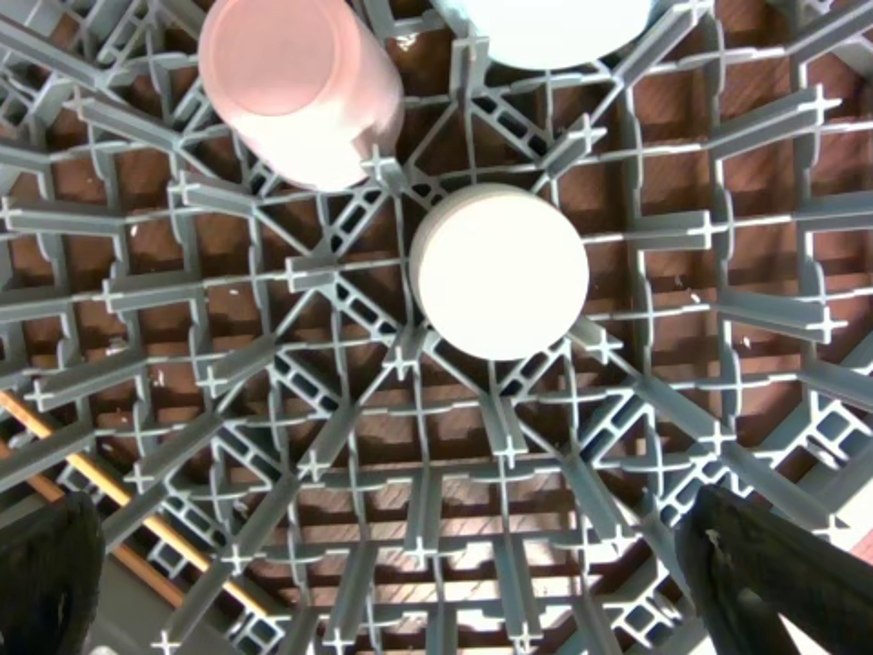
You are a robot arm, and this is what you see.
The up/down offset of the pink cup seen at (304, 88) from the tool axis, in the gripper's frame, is 6.2cm up.
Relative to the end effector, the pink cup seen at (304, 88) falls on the left.
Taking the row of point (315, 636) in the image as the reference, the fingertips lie above it.
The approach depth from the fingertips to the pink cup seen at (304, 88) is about 13.6cm.
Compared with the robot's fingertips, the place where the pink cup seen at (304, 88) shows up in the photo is higher.
